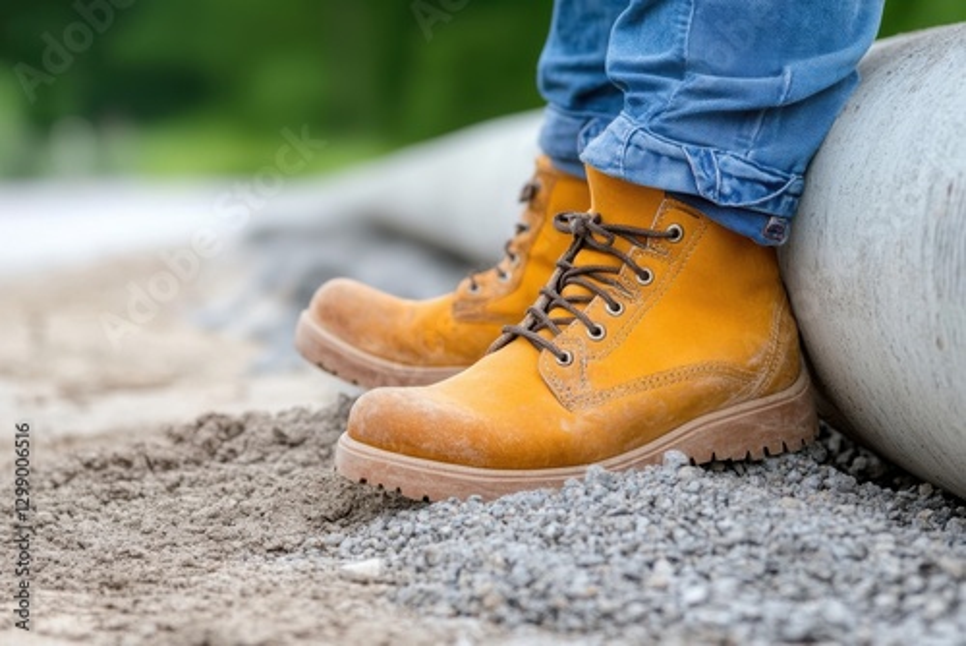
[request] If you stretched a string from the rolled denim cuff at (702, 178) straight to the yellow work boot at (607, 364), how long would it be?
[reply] Roughly 0.4ft.
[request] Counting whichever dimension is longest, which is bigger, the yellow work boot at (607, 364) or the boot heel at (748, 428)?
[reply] The yellow work boot.
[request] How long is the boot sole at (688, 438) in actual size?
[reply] Roughly 1.0ft.
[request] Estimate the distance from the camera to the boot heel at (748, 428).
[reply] Roughly 4.1ft.
